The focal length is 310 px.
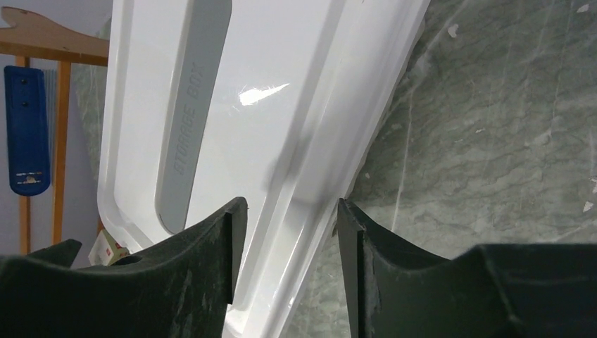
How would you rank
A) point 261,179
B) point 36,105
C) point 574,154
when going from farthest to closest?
point 36,105 → point 574,154 → point 261,179

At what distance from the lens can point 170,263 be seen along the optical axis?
72 millimetres

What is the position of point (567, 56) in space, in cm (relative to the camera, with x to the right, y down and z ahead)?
(17.7, -7.4, 20.2)

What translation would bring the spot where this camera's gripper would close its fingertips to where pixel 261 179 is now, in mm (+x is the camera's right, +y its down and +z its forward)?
(-18, -12, 23)

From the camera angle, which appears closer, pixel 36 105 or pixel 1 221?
pixel 36 105

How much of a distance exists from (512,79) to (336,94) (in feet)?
0.54

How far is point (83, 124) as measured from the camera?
2.224 ft

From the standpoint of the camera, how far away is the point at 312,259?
6.53 inches

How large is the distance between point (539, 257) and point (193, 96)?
0.19 meters

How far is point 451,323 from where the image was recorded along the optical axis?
0.04 metres

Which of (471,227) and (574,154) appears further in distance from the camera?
(471,227)

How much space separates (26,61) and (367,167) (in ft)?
1.29

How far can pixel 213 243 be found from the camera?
10.0 cm

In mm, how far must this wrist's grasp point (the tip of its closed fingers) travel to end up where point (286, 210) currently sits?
16

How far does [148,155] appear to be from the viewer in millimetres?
225

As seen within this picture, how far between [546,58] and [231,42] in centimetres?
21.2

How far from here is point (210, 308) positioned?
0.312 feet

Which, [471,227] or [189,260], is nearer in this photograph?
[189,260]

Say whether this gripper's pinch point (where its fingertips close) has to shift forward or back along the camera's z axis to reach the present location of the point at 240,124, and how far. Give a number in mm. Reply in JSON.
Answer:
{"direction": "forward", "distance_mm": 28}

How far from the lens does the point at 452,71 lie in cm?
24.3

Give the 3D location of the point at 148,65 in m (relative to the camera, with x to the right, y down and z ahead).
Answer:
(-0.108, -0.071, 0.211)

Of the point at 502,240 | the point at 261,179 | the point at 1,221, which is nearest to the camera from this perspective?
the point at 261,179

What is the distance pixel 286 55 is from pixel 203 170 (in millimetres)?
94

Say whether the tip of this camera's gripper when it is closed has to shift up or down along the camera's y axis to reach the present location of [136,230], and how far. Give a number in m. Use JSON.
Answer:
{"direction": "down", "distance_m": 0.033}

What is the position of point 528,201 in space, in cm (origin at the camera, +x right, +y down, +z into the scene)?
(16.7, 2.5, 22.5)

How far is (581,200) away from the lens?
0.21 meters

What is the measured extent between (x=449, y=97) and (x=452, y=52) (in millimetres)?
35
